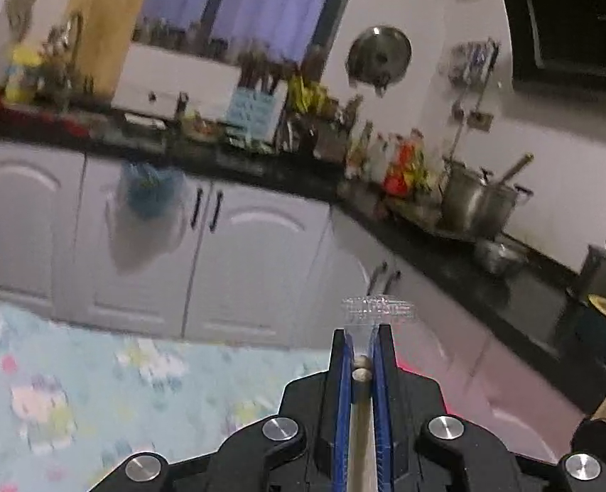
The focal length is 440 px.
The spot at (408, 245) sits 3.4 ft from the camera.
The spot at (522, 236) and the spot at (211, 113) differ in depth, and the closer of them is the spot at (522, 236).
Along the camera's viewing axis, the spot at (303, 339) is 5.1 ft out.
Of the spot at (492, 219) and the spot at (344, 35), the one nearer the lens is the spot at (492, 219).
The spot at (259, 150) has a depth from the camera of 5.7 ft.
